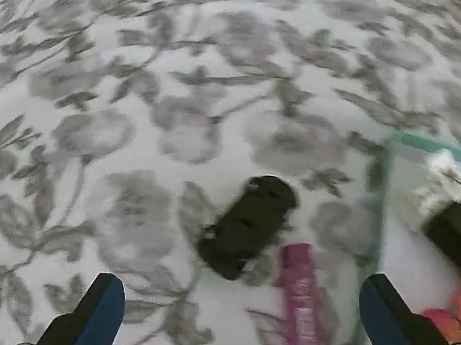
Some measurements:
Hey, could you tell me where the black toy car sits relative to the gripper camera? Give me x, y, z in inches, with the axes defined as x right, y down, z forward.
(0.0, 1.3, 8.6)
